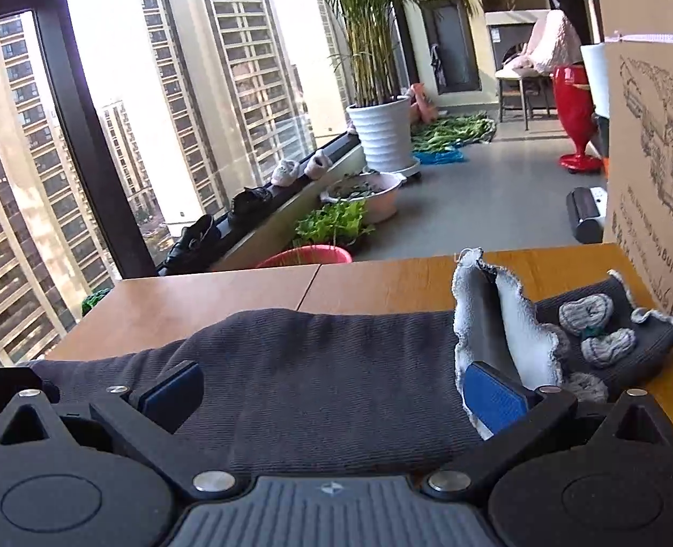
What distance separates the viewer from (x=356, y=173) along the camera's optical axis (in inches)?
75.53

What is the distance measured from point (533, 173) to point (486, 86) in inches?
72.82

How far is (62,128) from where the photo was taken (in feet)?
2.486

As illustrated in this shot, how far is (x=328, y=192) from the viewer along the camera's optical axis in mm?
1702

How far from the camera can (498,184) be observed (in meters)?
1.735

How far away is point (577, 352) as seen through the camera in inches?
6.71

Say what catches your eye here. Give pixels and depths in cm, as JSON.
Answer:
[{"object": "tabletop", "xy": [221, 301], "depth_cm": 35.1}]

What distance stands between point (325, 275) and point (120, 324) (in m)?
0.222

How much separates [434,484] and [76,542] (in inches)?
2.14

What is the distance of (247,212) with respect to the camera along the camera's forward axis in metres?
1.337

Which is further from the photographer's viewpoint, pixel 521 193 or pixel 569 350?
pixel 521 193

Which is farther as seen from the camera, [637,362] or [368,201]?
[368,201]

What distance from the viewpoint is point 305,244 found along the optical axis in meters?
1.397

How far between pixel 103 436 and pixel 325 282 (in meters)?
0.257

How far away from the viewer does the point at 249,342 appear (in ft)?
0.808

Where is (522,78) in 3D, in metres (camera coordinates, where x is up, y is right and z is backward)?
(1.400, 1.343, -2.414)

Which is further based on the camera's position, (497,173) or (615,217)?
(497,173)

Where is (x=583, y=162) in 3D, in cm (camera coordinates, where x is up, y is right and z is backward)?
(51.6, 115.9, -156.7)
